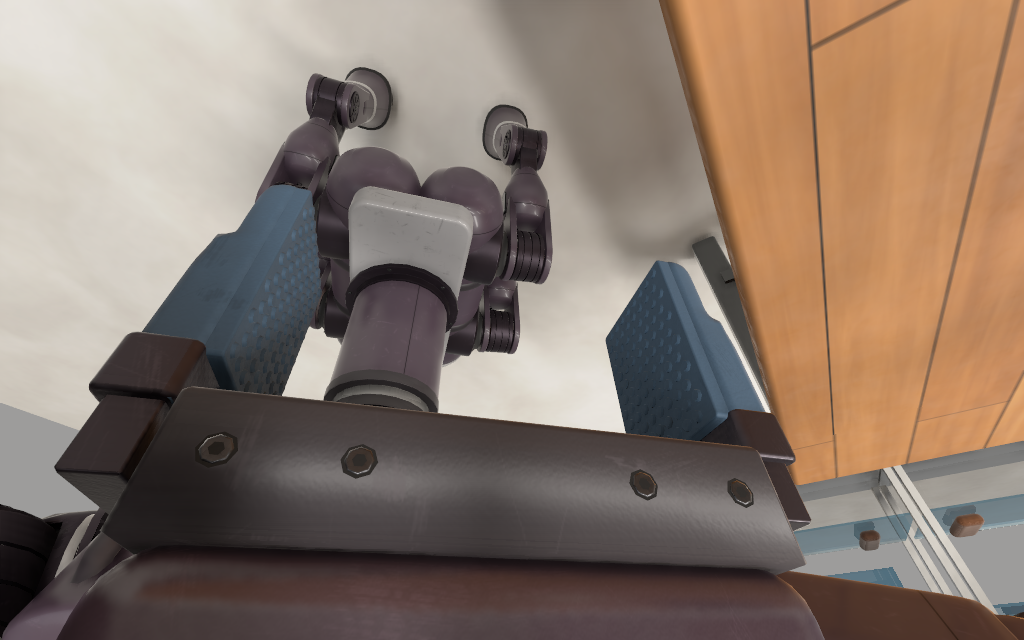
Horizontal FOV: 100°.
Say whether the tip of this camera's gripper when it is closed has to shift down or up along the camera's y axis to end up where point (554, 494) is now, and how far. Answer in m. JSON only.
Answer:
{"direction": "down", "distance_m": 0.039}

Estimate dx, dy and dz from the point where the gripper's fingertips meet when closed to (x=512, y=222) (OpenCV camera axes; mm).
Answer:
(9, -165, 656)

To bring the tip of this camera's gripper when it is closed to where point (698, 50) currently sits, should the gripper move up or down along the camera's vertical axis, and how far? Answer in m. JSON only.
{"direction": "up", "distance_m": 0.190}

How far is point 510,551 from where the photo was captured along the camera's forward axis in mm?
57

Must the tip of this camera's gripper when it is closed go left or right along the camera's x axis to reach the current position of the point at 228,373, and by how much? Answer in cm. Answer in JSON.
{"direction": "left", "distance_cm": 4.2}

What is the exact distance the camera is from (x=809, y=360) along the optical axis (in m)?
0.62

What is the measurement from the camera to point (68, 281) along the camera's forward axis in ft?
4.91

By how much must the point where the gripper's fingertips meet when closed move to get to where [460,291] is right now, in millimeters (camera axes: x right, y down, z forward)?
(-88, -41, 678)

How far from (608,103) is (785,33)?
0.86 metres

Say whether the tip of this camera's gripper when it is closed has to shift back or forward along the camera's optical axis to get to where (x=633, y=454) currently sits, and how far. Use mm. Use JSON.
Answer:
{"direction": "back", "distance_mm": 59}

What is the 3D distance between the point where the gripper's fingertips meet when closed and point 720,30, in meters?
0.32

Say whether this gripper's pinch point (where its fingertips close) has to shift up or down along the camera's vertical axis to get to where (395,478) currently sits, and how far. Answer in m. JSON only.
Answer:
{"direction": "down", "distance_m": 0.035}

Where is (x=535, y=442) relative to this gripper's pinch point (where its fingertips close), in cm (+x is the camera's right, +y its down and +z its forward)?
(1.2, 3.2, -6.2)

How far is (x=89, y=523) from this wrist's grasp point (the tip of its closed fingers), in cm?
35.6

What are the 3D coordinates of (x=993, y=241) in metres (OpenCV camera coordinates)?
(0.523, -0.085, 0.468)

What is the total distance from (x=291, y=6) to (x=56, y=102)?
26.71 inches

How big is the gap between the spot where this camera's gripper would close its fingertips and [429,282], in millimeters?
610

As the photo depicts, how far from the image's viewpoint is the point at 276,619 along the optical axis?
4.6cm

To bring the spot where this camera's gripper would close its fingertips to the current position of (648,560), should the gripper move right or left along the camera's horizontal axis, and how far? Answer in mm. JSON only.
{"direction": "right", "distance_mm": 28}

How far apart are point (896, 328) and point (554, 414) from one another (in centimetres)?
176.4
